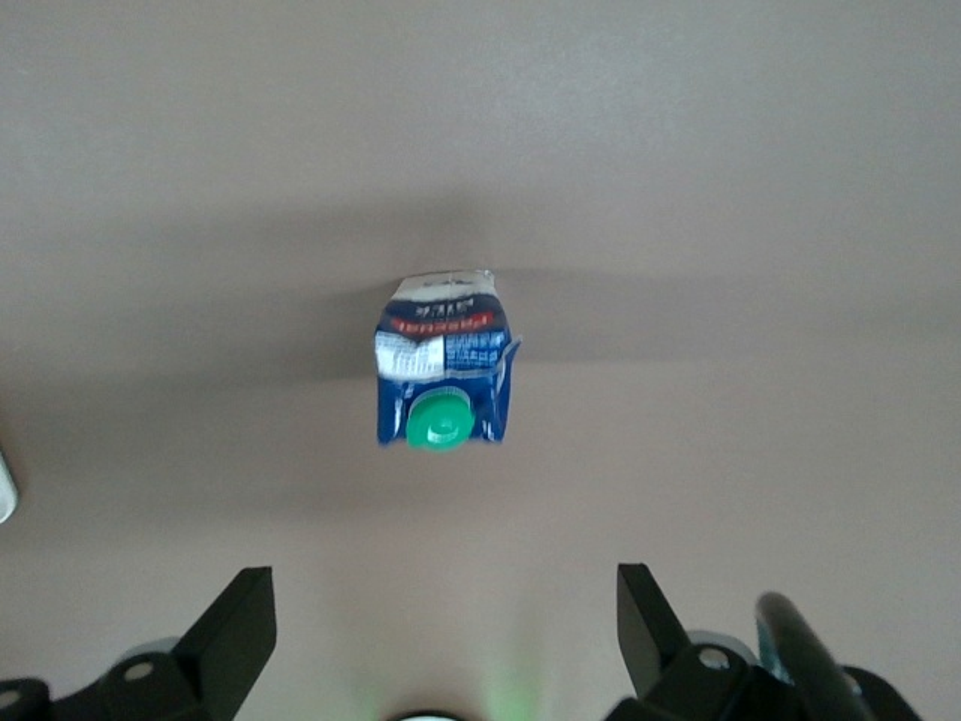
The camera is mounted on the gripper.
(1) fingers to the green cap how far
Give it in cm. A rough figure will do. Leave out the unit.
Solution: 13
